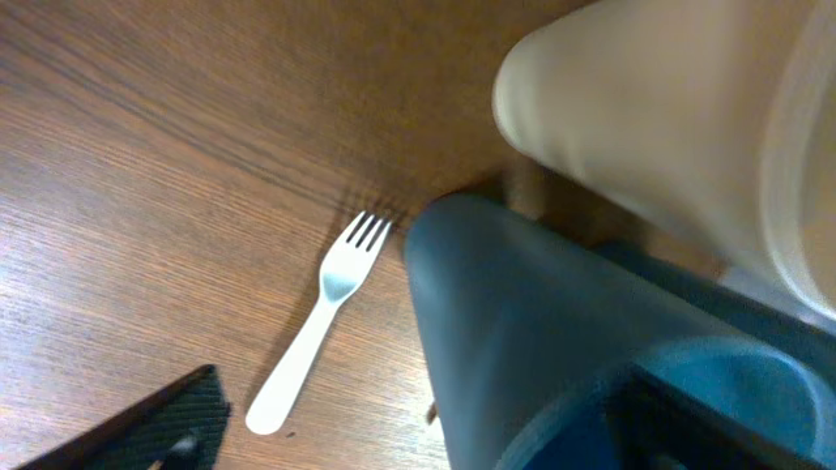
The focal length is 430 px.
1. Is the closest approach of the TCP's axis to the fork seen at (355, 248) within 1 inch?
Nope
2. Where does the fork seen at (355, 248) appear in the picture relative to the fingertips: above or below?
Above
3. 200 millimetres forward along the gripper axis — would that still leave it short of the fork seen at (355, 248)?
Nope
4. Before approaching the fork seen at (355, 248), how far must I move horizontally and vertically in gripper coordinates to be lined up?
Left by 35 millimetres, down by 39 millimetres
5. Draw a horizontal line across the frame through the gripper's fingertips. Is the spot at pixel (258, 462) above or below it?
Below
